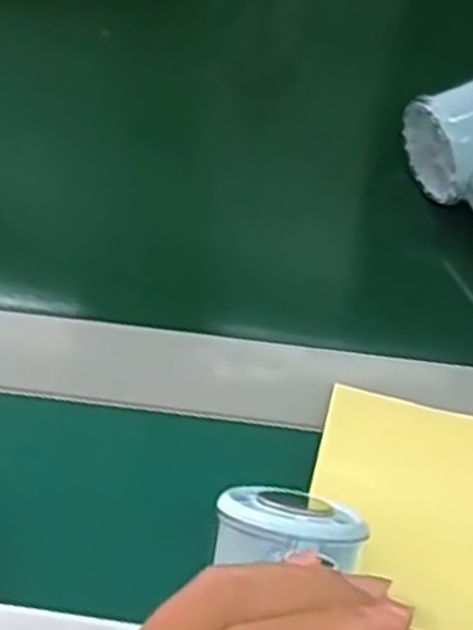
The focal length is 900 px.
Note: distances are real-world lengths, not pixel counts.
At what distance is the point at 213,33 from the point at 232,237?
172mm

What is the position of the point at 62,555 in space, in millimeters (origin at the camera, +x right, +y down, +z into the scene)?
(-76, 105, 400)

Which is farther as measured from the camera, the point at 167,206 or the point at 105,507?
the point at 167,206

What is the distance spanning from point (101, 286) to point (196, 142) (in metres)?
0.152

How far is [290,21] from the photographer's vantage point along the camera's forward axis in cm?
70.0

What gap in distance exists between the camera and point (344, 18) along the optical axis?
0.690 m

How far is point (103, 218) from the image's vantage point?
786mm

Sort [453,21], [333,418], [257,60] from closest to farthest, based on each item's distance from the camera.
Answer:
1. [333,418]
2. [453,21]
3. [257,60]

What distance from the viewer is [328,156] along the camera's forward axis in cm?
75.3

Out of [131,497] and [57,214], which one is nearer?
[131,497]

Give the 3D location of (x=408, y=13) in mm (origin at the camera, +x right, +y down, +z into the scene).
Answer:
(128, -225, 672)

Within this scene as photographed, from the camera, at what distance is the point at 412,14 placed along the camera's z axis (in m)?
0.671

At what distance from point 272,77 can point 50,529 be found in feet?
1.461

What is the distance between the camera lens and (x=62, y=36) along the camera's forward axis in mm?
719

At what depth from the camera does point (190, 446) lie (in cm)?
41.5

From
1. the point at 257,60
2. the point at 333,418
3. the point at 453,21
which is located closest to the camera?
the point at 333,418

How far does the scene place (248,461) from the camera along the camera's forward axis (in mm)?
407

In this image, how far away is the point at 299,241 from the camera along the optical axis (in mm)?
785

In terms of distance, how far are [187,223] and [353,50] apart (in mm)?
204

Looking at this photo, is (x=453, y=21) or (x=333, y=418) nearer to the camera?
(x=333, y=418)

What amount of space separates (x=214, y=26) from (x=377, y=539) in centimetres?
47.0

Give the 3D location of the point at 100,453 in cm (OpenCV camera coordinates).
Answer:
(-6.2, 6.4, 41.7)

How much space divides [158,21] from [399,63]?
0.190 meters
